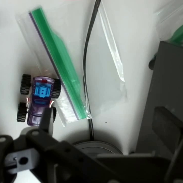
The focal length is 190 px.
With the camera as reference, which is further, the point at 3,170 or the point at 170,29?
the point at 170,29

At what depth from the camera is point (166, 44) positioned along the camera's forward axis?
26.3 centimetres

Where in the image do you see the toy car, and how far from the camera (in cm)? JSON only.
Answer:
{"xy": [41, 100], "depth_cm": 21.7}

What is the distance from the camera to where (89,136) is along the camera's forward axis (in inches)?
12.01

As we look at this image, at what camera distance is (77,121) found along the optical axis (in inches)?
11.33

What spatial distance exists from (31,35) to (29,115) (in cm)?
10.1

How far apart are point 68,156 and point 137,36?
235 millimetres

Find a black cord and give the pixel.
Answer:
[85, 60]

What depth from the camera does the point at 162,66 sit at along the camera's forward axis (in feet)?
0.887

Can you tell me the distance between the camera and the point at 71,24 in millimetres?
243

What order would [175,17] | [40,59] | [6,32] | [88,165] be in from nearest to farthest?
1. [88,165]
2. [6,32]
3. [40,59]
4. [175,17]

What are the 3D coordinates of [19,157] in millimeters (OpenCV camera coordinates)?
(-43, 40, 107)

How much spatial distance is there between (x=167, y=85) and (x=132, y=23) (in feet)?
0.322

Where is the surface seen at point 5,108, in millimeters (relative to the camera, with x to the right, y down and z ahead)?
(-120, 24, 248)

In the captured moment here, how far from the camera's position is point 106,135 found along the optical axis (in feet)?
1.039

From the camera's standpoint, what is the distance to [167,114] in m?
0.148

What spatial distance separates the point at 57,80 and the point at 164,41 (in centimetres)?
15.5

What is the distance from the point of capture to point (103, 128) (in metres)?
0.310

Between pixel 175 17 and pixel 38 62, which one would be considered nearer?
pixel 38 62
